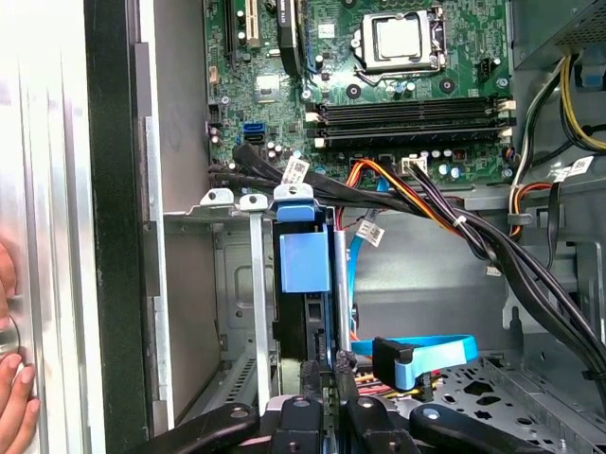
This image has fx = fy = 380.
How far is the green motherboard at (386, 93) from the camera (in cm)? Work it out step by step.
True size ≈ 24.3 cm
Opposite edges: (208, 93), (509, 93)
Apparent size = 509 − 208 = 301 px
Depth = focal length × true size / apparent size = 380 × 24.3 / 301 = 30.7 cm
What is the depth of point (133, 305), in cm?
15.2
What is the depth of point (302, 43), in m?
0.27
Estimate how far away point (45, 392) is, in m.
0.34
